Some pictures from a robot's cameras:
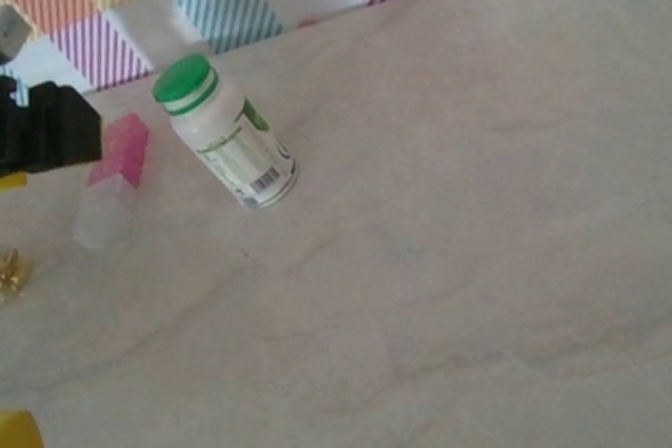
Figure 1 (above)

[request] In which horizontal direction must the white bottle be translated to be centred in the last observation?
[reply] right
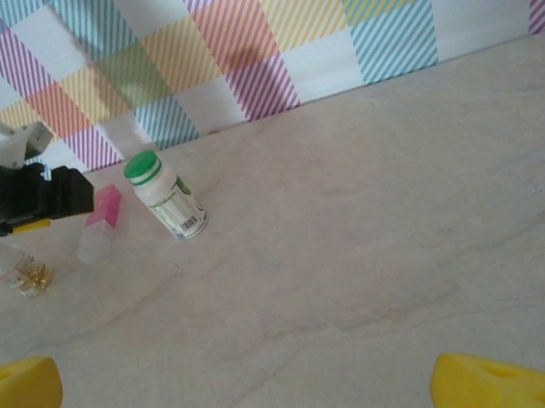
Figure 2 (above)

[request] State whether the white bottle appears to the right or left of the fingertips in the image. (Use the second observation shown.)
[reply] left
